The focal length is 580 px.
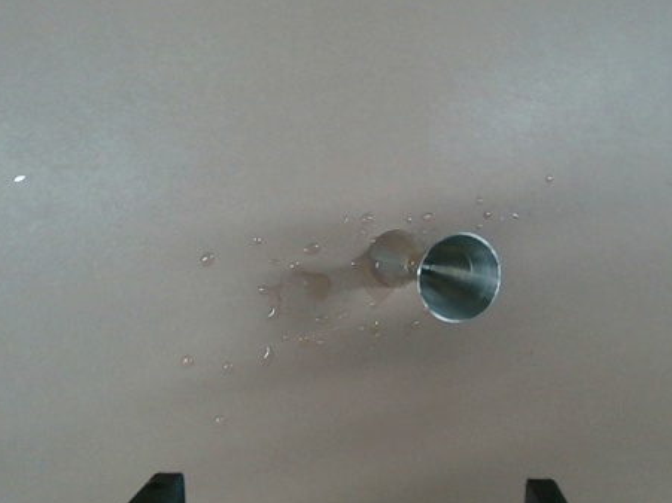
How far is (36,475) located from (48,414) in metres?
0.041

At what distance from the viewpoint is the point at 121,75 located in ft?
1.225

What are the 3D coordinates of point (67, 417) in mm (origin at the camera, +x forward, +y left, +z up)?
(382, 172, -107)

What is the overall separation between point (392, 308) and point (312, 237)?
0.078 m

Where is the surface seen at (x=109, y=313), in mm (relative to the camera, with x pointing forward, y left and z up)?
(382, 144, -40)

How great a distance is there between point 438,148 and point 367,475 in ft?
0.814

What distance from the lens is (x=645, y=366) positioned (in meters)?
0.465

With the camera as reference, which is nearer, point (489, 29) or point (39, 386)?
point (39, 386)

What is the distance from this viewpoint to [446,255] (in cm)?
30.7

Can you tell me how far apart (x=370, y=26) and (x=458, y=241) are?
17.9 centimetres

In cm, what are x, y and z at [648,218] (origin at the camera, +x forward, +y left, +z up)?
(45.3, -25.7, 2.8)

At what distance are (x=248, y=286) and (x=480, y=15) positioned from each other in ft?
0.826

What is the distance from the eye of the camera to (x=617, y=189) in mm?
446

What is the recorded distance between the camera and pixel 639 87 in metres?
0.443

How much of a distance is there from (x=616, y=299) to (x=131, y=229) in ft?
1.214

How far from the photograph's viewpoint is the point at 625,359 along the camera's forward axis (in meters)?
0.460

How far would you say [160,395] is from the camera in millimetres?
391

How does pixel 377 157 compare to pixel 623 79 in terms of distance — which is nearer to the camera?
pixel 377 157

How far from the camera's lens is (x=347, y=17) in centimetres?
39.6

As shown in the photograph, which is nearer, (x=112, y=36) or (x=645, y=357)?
(x=112, y=36)

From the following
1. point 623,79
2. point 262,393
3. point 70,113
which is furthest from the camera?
point 623,79

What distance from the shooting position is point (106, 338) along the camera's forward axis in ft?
1.255

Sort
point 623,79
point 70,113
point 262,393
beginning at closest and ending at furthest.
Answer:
point 70,113, point 262,393, point 623,79
